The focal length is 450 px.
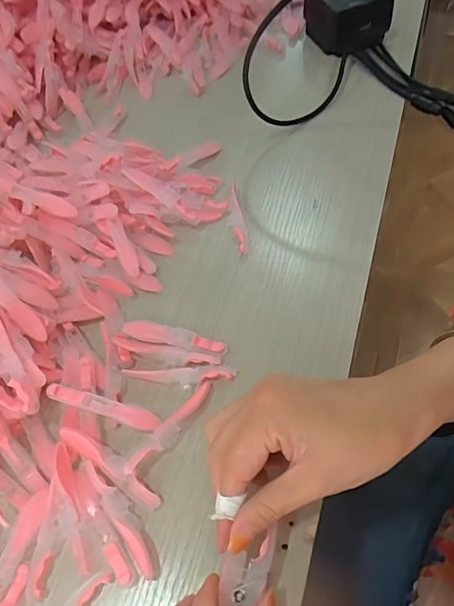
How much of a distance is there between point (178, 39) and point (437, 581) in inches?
24.97

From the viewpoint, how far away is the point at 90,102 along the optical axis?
536 mm

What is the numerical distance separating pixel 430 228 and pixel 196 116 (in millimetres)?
996

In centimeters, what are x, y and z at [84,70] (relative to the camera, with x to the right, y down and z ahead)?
(-17.3, -28.1, 57.7)

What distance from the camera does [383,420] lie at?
0.234 m

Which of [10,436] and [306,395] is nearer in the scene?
[306,395]

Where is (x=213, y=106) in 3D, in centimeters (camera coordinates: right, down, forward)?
(-1.4, -21.2, 51.0)

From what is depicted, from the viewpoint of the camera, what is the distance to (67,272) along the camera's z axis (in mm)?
372

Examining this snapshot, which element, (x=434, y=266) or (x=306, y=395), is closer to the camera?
(x=306, y=395)

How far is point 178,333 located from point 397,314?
980 mm

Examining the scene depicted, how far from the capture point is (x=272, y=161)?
44.7 cm

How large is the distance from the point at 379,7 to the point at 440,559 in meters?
0.549

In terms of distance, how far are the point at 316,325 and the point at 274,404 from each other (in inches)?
5.04

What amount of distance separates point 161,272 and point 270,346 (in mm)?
115

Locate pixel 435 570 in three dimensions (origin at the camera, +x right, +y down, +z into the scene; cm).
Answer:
(16.0, 20.5, 33.2)

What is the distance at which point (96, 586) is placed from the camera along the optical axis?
0.824 feet

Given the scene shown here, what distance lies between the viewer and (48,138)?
0.508 meters

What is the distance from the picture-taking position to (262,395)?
234mm

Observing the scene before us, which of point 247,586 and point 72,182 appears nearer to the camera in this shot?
point 247,586

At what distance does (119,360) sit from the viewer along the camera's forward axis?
1.080ft

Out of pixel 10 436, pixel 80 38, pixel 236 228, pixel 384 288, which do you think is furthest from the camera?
pixel 384 288

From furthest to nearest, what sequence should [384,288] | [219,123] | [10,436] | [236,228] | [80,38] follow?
[384,288] → [80,38] → [219,123] → [236,228] → [10,436]

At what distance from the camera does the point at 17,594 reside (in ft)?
0.832
